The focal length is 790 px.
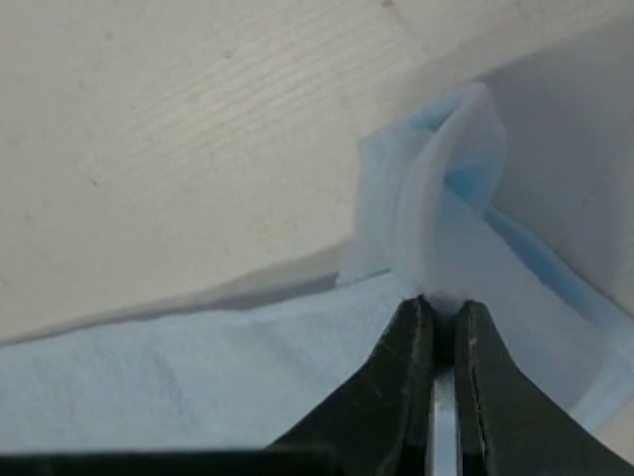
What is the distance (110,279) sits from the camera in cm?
36.5

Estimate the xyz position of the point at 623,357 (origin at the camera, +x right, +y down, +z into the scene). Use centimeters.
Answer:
(11.1, 4.4, 27.2)

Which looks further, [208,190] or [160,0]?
[208,190]

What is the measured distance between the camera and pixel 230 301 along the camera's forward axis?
0.341 metres

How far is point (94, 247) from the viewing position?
36.1 cm

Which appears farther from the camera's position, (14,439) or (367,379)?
(14,439)

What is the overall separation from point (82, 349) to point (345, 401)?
315 millimetres

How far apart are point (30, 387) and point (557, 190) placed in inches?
11.17

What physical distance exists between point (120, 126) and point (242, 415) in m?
0.136

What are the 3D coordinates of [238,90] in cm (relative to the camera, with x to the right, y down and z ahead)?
(-2.8, -5.5, 30.0)

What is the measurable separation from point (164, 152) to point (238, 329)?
3.16 inches

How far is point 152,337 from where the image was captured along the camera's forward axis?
367mm

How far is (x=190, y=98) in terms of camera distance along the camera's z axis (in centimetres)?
31.1

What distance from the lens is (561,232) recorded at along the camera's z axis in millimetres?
266

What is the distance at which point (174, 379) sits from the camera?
37.2 centimetres

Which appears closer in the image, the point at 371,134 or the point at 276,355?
the point at 371,134

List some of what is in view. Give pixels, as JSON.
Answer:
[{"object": "towel", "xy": [447, 184]}]

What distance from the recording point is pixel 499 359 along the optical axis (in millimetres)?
108
